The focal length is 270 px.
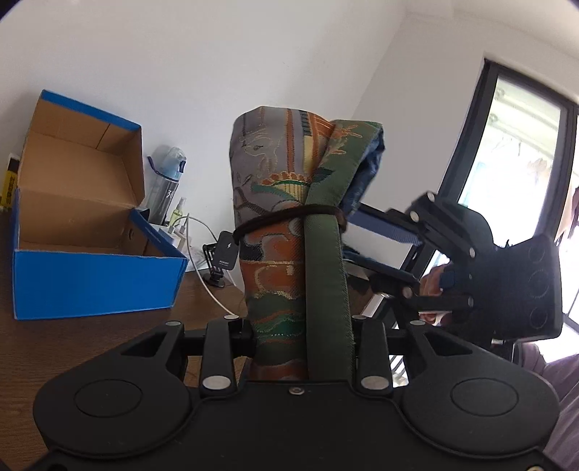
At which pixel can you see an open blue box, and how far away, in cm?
(84,231), 37.5 cm

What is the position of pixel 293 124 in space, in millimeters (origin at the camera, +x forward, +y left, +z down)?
(108, 1, -49)

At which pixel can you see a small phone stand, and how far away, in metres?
(224, 259), 0.573 metres

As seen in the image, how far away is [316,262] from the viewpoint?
92mm

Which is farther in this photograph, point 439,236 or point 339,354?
point 439,236

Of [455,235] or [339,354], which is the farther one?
[455,235]

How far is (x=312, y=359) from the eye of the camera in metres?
0.081

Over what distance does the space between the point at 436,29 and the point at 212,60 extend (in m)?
1.596

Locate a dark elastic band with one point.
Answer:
[285,216]

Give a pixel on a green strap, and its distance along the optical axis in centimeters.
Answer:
(326,275), 9.0 centimeters

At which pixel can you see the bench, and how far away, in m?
(108, 333), 0.269 m

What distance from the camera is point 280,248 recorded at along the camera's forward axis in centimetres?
9.7

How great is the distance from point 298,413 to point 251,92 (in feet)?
2.929

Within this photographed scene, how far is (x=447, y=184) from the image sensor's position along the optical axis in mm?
1264

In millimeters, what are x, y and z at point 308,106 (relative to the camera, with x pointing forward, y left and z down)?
(1027, -54, -546)

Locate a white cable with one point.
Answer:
(215,300)

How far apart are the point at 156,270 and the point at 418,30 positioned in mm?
1965

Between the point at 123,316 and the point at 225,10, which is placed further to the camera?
the point at 225,10

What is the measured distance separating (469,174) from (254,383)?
160.3cm

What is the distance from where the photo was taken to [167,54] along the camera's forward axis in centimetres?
50.1

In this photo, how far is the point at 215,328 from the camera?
0.301ft

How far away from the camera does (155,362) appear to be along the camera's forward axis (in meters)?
0.064

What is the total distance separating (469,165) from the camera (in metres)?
1.230
